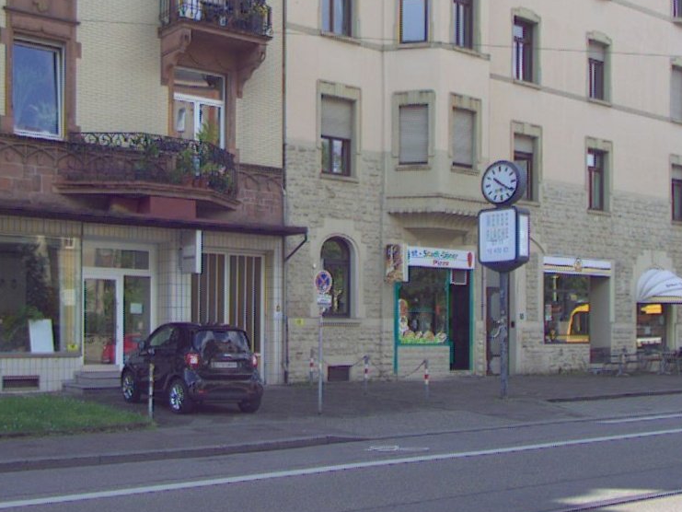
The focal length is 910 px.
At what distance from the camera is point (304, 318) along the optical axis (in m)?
22.7

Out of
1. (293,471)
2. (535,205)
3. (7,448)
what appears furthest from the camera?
(535,205)

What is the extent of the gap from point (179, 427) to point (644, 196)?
24.7 meters

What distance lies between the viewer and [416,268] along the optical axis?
28605 mm

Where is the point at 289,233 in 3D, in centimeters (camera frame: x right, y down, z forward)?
(-132, -52, 2251)

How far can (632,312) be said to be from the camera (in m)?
39.4

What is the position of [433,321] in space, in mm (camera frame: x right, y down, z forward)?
(2695, 1938, 28163)

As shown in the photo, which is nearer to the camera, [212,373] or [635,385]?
[212,373]

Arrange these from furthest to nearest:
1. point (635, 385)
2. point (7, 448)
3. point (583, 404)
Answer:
point (635, 385)
point (583, 404)
point (7, 448)

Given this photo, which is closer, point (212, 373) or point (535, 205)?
point (212, 373)

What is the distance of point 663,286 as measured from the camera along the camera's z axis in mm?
32537

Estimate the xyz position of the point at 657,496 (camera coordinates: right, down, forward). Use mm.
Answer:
(2734, 2049, 8433)

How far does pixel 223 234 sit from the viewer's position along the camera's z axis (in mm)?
21154

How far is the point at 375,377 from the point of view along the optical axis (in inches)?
912

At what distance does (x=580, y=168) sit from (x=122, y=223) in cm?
1719

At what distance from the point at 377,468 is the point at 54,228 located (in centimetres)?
1070

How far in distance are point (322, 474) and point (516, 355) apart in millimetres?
19896

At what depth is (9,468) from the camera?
9.40 meters

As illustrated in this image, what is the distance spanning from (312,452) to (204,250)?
1062 centimetres

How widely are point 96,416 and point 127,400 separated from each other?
3020mm

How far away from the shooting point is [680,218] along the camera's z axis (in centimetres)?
3517

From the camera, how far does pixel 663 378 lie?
26587 millimetres

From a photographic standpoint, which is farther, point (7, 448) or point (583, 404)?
point (583, 404)
